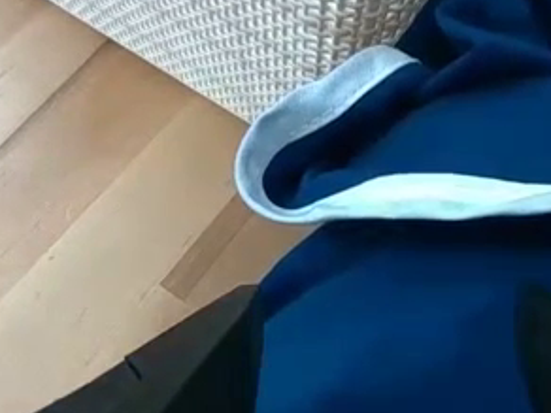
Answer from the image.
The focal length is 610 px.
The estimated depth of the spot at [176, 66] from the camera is 26.1 cm.
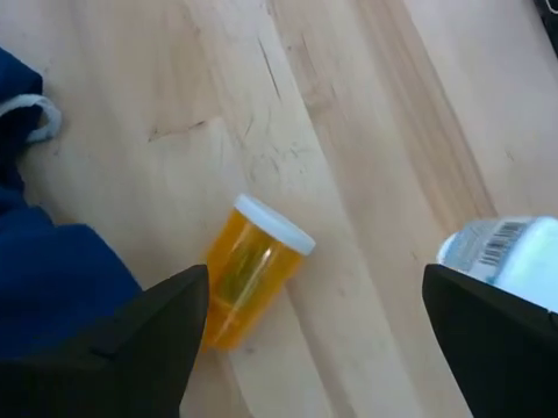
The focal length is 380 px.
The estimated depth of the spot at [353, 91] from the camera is 21.2 cm.
